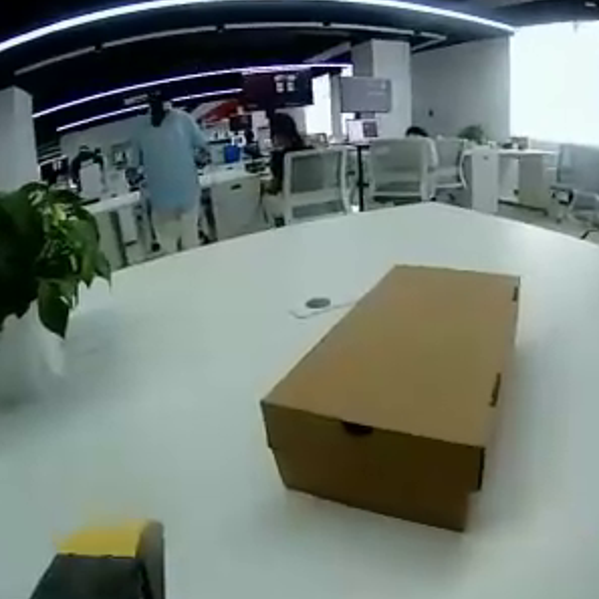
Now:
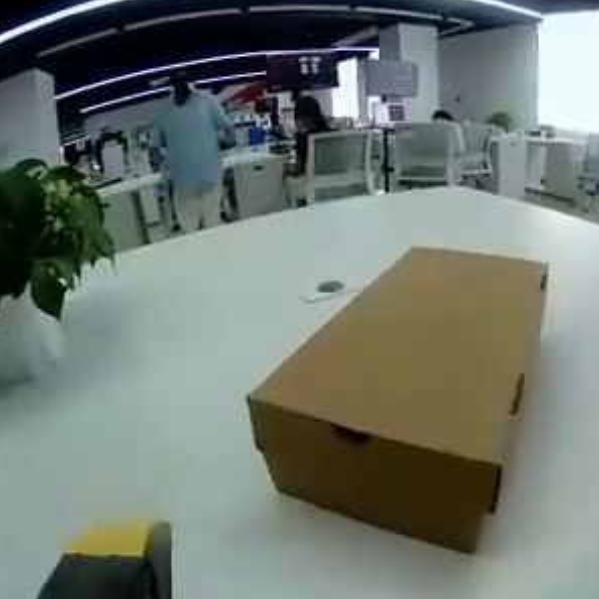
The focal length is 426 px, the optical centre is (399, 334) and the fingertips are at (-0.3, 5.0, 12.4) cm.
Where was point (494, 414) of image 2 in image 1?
[478, 405]
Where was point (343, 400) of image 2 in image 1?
[347, 400]
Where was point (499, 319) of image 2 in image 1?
[479, 328]
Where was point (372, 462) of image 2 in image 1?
[372, 455]
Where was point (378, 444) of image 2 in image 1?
[379, 436]
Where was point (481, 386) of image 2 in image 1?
[464, 383]
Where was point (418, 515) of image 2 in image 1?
[412, 499]
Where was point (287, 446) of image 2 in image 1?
[296, 445]
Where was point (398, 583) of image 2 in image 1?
[396, 560]
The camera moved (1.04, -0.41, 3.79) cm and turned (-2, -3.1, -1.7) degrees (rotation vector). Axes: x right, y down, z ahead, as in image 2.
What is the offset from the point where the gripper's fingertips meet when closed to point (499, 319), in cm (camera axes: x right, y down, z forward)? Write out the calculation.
Match in image 1: (479, 328)
Lens distortion: small
Corrected for the turn = (479, 328) rotated by (2, 3.1, 1.7) degrees = (504, 316)
Parallax in x = 504 - 499 = 5 px, too small to triangulate
Depth by eye ~ 31.6 cm
Right of the camera ~ 7.6 cm
Down from the camera ~ -1.1 cm
From the fingertips = (right, down, depth) - fingertips = (7.6, -1.1, 31.6) - (-0.3, 5.0, 12.4) = (7.9, -6.1, 19.2) cm
Would closing now pinch that exact spot? no
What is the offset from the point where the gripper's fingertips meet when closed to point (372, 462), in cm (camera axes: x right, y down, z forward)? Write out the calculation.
Match in image 1: (372, 455)
Lens distortion: small
Corrected for the turn = (372, 455) rotated by (2, 3.1, 1.7) degrees = (392, 438)
Parallax in y = 438 - 462 = -24 px
Pixels from centre = 438 - 334 = 104 px
Depth = (focal length * move down - pixels from centre * move ahead) / parallax = (426 * (-0.41) - 104 * 3.79) / (-24) = (-174.66 - 394.16) / (-24) = -568.82 / (-24) = 23.7 cm
Right of the camera ~ -1.6 cm
Down from the camera ~ 7.4 cm
From the fingertips = (right, down, depth) - fingertips = (-1.6, 7.4, 23.7) - (-0.3, 5.0, 12.4) = (-1.3, 2.4, 11.3) cm
Would closing now pinch that exact spot? no
